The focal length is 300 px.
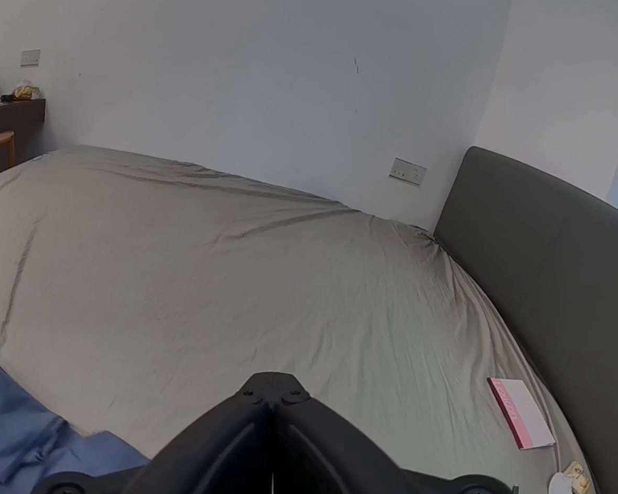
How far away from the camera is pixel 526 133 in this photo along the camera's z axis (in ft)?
3.150

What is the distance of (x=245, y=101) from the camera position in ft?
3.998

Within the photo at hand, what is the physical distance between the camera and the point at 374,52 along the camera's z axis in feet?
3.720

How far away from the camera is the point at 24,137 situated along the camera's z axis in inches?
42.28

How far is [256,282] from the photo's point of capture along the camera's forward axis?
2.273 feet

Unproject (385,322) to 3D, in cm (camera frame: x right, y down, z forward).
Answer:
(18.9, 18.3, 70.5)

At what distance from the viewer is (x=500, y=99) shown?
44.39 inches

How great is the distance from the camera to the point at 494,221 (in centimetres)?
103.5

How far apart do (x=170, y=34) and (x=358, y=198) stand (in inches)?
47.44

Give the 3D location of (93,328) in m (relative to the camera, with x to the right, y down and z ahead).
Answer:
(-0.370, 0.144, 0.414)

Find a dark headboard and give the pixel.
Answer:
(593, 311)

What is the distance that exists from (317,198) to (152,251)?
891 mm

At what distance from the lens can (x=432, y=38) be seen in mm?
1094

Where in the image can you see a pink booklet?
[519,411]

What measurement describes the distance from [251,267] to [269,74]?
3.020 ft

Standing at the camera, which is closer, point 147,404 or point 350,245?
point 147,404

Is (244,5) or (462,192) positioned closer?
(244,5)

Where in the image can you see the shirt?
(0, 424)

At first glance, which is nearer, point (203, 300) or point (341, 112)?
point (203, 300)

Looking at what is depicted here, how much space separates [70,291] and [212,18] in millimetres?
1254
